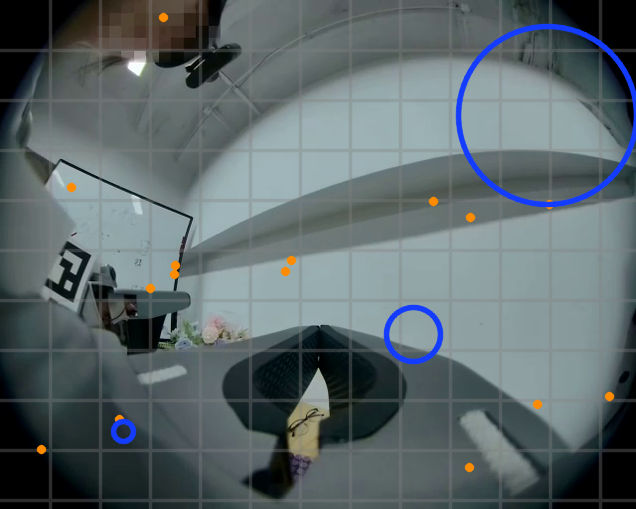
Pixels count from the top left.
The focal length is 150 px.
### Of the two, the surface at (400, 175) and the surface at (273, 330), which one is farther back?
The surface at (273, 330).

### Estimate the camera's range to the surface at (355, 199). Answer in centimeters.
Around 49.4 centimeters.

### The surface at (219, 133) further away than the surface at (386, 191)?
Yes.

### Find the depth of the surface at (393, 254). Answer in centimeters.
Around 44.5 centimeters.

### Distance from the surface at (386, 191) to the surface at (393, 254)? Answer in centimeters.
Around 20.5 centimeters.

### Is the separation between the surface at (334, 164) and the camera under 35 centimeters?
No.

